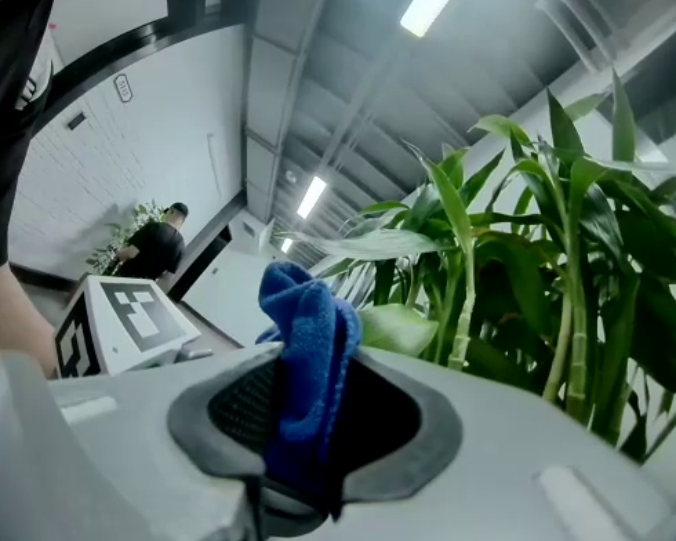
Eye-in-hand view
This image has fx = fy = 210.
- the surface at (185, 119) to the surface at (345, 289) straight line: 9.1 feet
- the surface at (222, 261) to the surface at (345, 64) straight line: 17.3 feet
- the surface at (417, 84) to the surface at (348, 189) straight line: 5.7 feet
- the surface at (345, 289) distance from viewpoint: 8.4 feet
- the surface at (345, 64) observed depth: 4.6 feet
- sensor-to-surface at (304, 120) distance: 7.3 feet
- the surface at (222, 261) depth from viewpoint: 17.1 feet
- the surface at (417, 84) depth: 4.4 feet
